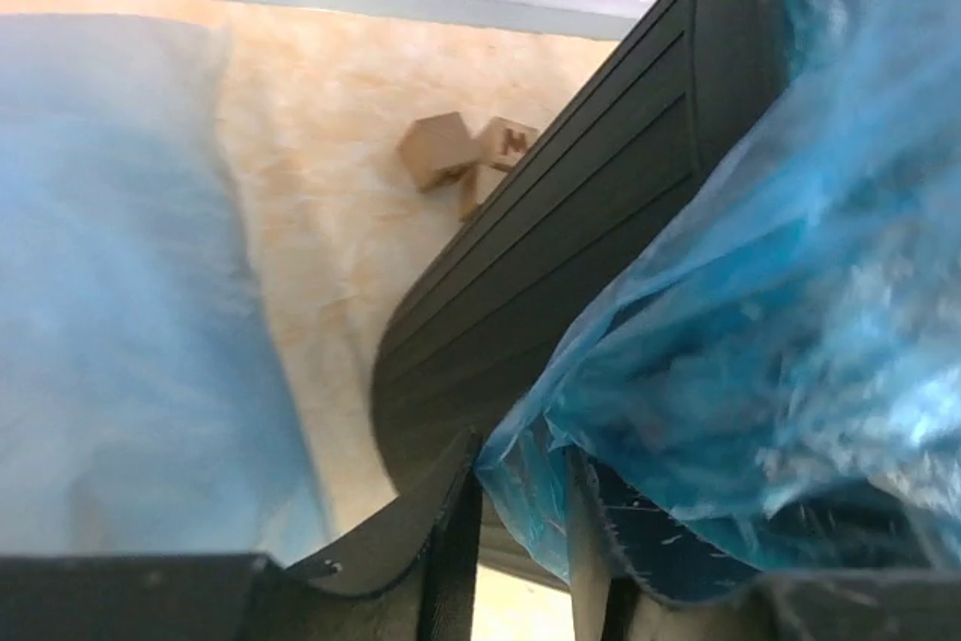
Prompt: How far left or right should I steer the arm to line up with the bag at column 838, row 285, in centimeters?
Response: 5.4 centimeters to the right

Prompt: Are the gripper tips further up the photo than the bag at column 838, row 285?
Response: no

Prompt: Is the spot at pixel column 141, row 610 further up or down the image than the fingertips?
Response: down

